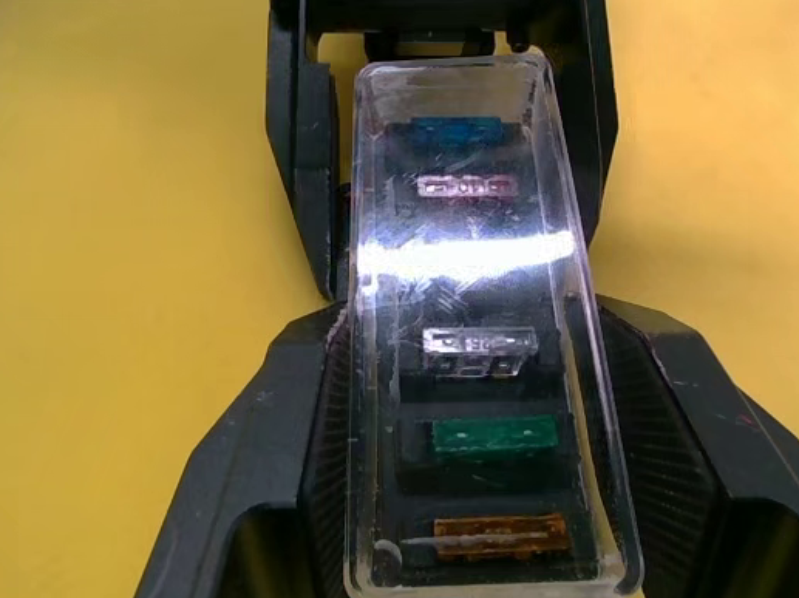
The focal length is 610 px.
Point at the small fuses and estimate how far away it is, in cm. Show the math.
Pixel: (496, 436)
Endpoints: (433, 439), (557, 435)
Apparent size = √((557 - 433)² + (439 - 435)²) = 124 px
Physical size ≈ 1.7 cm
Distance = focal length × physical size / apparent size = 610 × 1.7 / 124 = 8.4 cm
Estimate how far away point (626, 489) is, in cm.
7.6
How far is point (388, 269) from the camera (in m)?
0.098
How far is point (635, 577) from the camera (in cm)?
7.2
